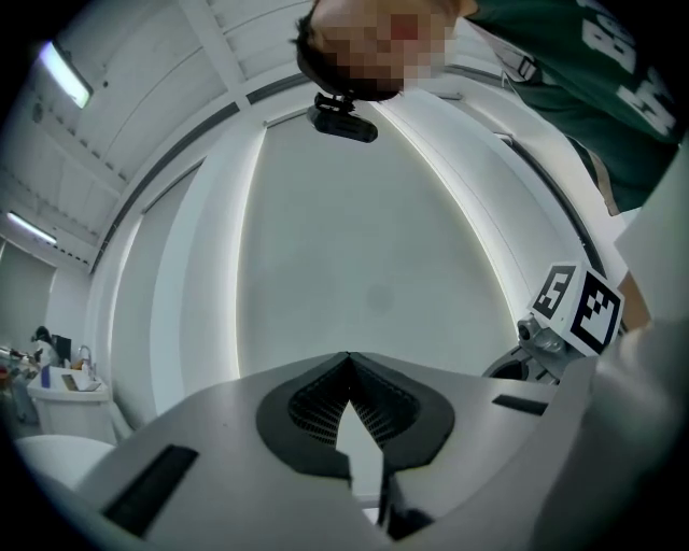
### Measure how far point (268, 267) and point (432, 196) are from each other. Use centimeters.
56.2 cm

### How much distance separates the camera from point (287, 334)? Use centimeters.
39.6 cm

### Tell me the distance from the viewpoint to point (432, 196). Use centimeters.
45.2 cm

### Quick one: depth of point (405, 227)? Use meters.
0.429 m

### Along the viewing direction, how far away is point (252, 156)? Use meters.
0.728 m

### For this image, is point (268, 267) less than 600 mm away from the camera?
yes

